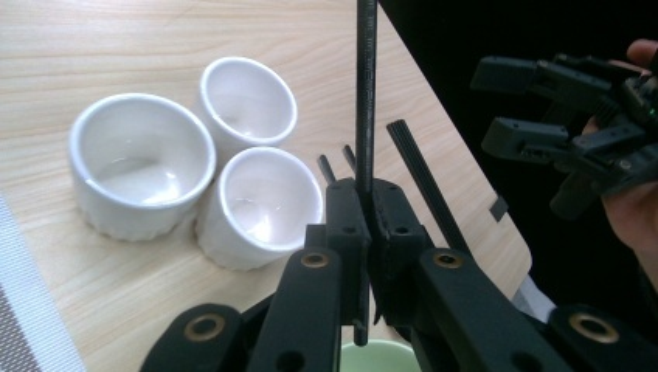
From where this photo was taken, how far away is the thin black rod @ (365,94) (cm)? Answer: 9.6 centimeters
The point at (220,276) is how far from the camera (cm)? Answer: 22.5 centimeters
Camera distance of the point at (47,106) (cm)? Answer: 20.6 centimeters
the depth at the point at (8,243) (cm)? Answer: 17.2 centimeters
